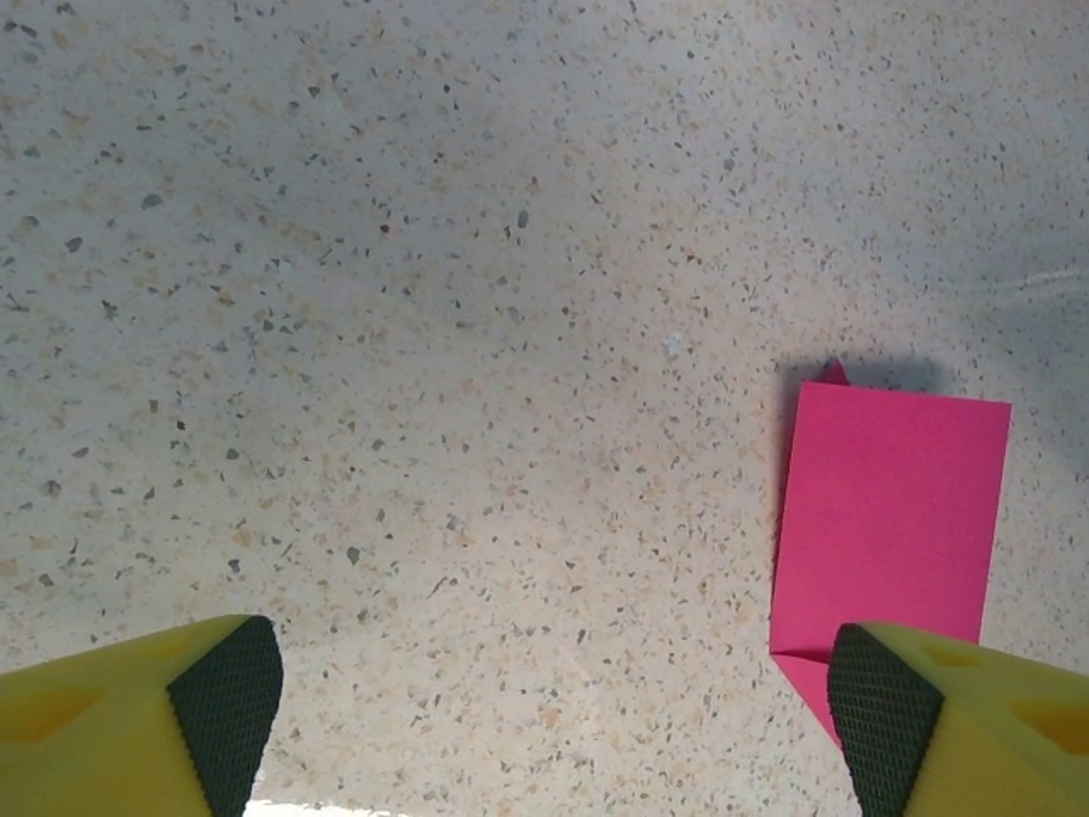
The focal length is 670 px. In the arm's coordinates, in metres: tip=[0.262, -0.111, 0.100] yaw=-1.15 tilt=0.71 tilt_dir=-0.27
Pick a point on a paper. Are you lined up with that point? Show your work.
Paper: at (894, 480)
Going straight down, the gripper lands at: (387, 555)
Offset right in the picture ~ 0.180 m
Offset up in the picture ~ 0.016 m
Picture right, in the arm's axes = (cos(yaw), sin(yaw)) = (cos(-1.15), sin(-1.15)) = (0.408, -0.913)
Picture up, in the arm's axes = (-sin(yaw), cos(yaw)) = (0.913, 0.408)
Move = offset right * picture right + offset up * picture up = 0.180 * (0.408, -0.913) + 0.016 * (0.913, 0.408) = (0.088, -0.158) m
Target = tip + move = (0.262, -0.111) + (0.088, -0.158) = (0.350, -0.269) m
Length of the move = sqrt(0.088**2 + (-0.158)**2) = 0.181 m
Lined up (within 0.02 m)? 0.181 >= 0.02, so no
